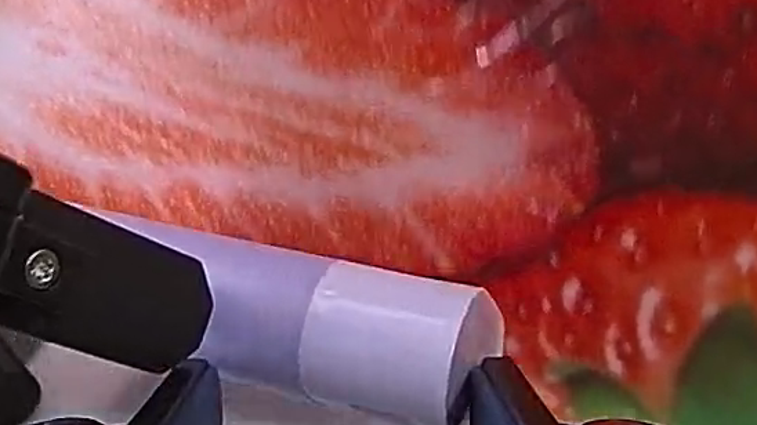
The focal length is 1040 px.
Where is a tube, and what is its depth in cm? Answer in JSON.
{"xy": [377, 340], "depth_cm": 13.7}
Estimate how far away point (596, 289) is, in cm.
17.9
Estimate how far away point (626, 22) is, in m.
0.153
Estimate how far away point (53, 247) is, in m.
0.111
